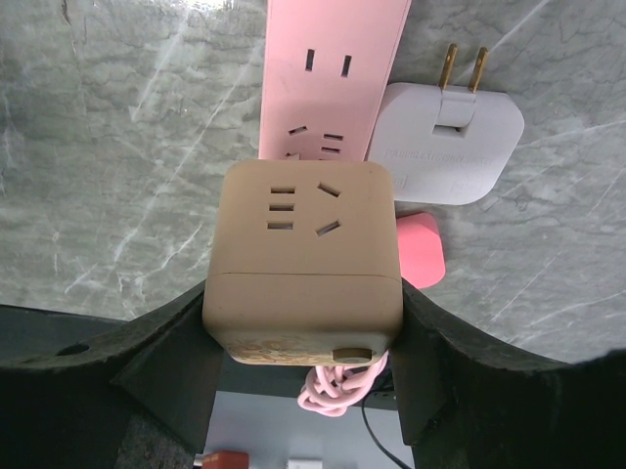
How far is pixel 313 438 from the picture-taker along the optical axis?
0.54 m

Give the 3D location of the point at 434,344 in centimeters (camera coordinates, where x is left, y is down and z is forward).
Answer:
(-2.4, 2.4, 8.1)

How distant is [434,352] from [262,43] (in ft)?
0.44

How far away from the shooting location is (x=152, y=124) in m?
0.18

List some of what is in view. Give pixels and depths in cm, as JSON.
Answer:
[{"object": "white two-prong adapter", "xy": [445, 138], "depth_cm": 16.7}, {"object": "coral-pink plug", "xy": [421, 250], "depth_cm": 22.2}, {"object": "pale-pink power strip", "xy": [333, 69], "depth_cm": 13.3}, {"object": "tan cube", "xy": [304, 260], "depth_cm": 10.9}]

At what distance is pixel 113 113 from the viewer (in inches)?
6.92

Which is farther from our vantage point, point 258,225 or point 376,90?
point 376,90

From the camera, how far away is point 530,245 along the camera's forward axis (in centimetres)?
24.4

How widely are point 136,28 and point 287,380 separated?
1.096 feet

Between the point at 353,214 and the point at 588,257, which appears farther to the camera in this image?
the point at 588,257

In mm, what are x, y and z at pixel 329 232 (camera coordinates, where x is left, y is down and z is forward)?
(-3, 0, 113)

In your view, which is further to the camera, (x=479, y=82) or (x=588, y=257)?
(x=588, y=257)

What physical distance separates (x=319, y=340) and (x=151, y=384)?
0.147 ft

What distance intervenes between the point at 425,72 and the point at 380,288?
10.4cm

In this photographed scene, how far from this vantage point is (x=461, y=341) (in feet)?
0.27

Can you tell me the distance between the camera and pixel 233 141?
18.7 centimetres

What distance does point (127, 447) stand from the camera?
75 mm

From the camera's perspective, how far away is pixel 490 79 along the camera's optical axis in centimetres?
16.4
